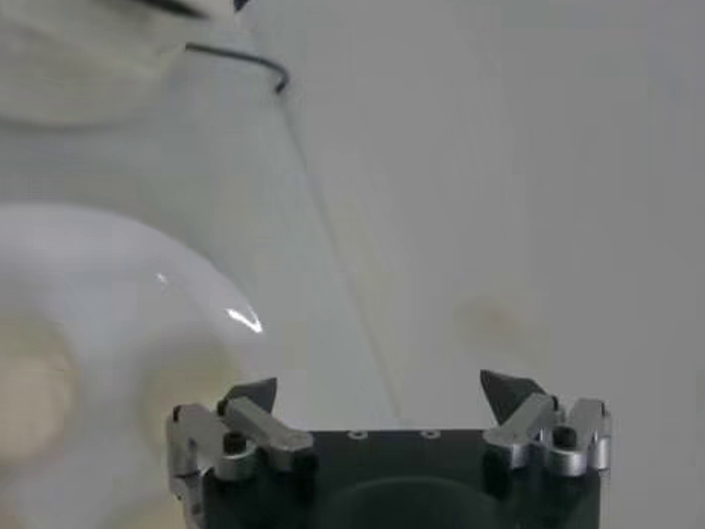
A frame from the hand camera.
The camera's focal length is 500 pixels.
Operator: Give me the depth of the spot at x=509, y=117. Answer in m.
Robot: 0.500m
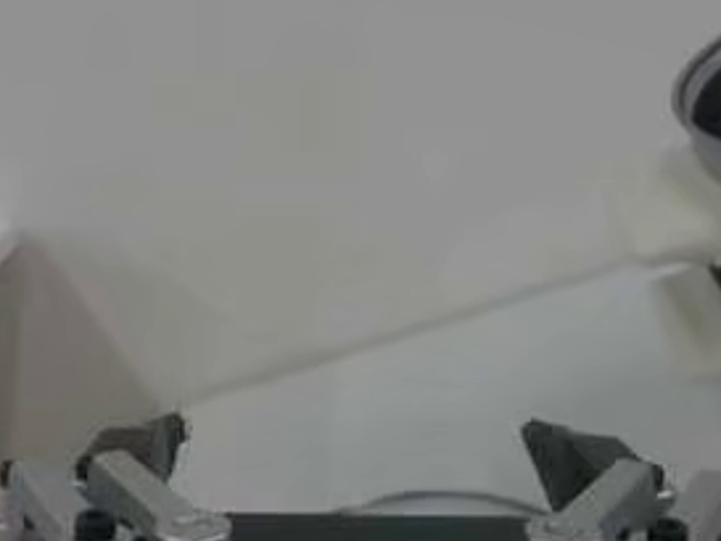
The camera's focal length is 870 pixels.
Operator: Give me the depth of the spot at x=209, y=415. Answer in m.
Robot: 0.736m
